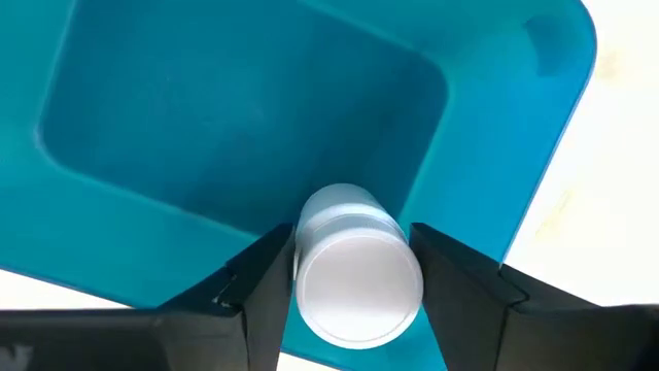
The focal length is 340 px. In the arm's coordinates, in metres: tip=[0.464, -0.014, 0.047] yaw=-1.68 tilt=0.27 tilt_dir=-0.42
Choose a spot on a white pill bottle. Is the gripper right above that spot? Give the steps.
White pill bottle: at (355, 272)
Spot straight below the gripper: (360, 241)
Offset right in the image ≈ -0.005 m
Offset up in the image ≈ -0.004 m
Image right, in the arm's axes = (cos(yaw), sin(yaw)) = (cos(-1.68), sin(-1.68)) = (-0.109, -0.994)
Image up, in the arm's axes = (-sin(yaw), cos(yaw)) = (0.994, -0.109)
Move = offset right × image right + offset up × image up = -0.005 × (-0.109, -0.994) + (-0.004) × (0.994, -0.109) = (-0.003, 0.005) m
Target = tip + move = (0.464, -0.014) + (-0.003, 0.005) = (0.461, -0.009) m
Distance to move = √((-0.003)² + 0.005²) = 0.006 m
Lined up (within 0.02 m)? 0.006 < 0.02, so yes
